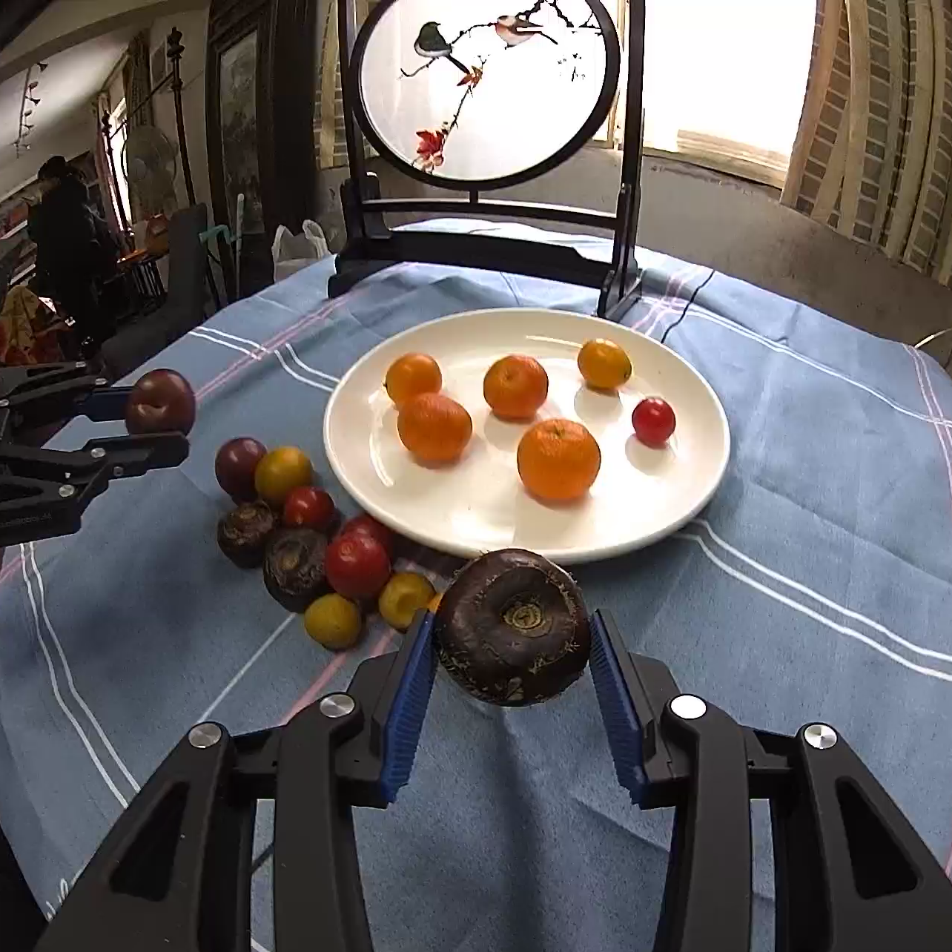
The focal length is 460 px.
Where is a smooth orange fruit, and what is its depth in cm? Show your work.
Position in the image: (558, 457)
Opposite edges: (517, 460), (600, 460)
Size in the image = 600 - 517 = 83 px
True size ≈ 4.4 cm
Depth = focal length × true size / size in the image = 460 × 4.4 / 83 = 24.4 cm
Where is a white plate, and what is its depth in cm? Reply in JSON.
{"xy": [472, 506], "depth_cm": 25.4}
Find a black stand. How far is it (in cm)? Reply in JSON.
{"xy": [373, 249], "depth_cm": 51.5}
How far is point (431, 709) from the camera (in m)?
0.18
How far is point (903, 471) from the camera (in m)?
0.28
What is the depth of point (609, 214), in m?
0.37
